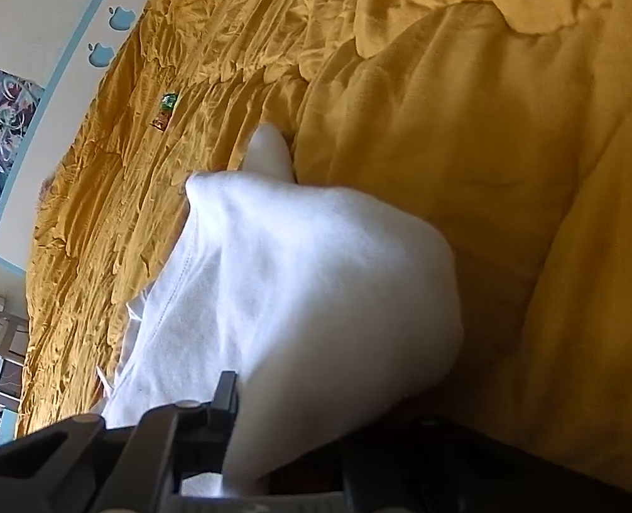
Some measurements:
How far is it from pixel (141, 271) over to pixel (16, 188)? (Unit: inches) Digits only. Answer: 65.8
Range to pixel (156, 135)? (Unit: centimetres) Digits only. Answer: 111.7
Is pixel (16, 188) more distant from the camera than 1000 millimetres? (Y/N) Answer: Y.
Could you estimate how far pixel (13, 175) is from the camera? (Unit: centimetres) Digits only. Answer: 167.8
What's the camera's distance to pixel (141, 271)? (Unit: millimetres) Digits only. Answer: 468
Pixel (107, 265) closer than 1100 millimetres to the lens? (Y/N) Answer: Y.
